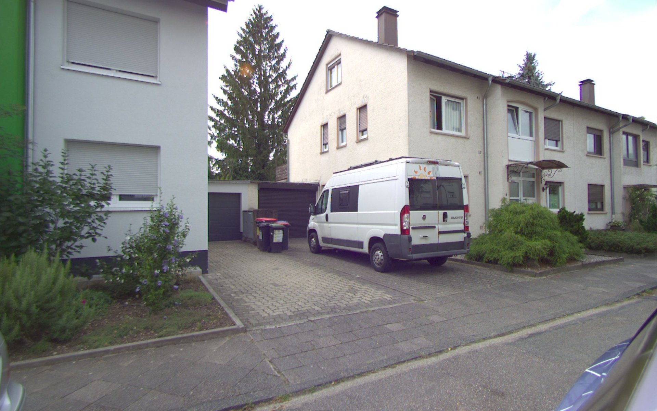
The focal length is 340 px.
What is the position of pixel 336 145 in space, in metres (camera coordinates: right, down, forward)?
(0.54, -2.38, 14.99)

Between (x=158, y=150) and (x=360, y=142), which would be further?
(x=360, y=142)

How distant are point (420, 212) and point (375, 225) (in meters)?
1.15

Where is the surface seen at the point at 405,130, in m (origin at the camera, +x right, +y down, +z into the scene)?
(2.67, -2.25, 11.16)

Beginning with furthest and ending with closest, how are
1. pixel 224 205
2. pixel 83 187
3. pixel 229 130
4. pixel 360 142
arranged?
1. pixel 229 130
2. pixel 224 205
3. pixel 360 142
4. pixel 83 187

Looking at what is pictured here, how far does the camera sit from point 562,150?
15.4 metres

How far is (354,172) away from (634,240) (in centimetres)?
879

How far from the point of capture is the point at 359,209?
8.47m

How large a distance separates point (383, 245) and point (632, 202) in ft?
57.0

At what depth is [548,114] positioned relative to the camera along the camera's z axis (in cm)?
1498

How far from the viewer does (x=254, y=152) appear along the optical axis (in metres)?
28.0

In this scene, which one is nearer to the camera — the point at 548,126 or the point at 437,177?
the point at 437,177

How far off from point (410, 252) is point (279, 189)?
367 inches

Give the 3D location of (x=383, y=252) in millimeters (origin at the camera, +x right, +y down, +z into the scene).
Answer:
(1364, 1119, 7767)

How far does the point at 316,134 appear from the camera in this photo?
16.7 m

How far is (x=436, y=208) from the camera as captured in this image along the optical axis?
24.3ft

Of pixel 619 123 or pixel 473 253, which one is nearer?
pixel 473 253

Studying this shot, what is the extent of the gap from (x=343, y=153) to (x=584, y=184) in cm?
1182

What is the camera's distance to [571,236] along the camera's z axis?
842cm

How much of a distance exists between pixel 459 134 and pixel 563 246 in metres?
5.43

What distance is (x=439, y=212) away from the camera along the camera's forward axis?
7556 mm

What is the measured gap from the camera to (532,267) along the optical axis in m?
7.73

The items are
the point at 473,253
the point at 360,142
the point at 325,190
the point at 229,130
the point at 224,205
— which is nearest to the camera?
the point at 473,253
